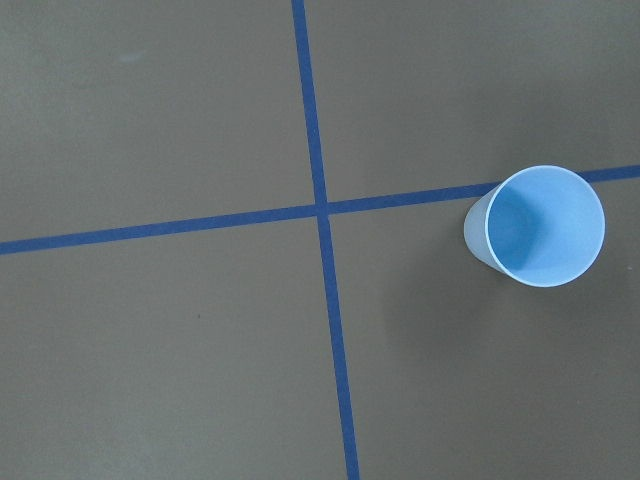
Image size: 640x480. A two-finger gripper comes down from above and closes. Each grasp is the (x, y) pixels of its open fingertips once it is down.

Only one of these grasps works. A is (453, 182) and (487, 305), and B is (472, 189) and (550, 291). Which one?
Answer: B

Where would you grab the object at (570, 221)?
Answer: [[527, 163], [534, 291]]

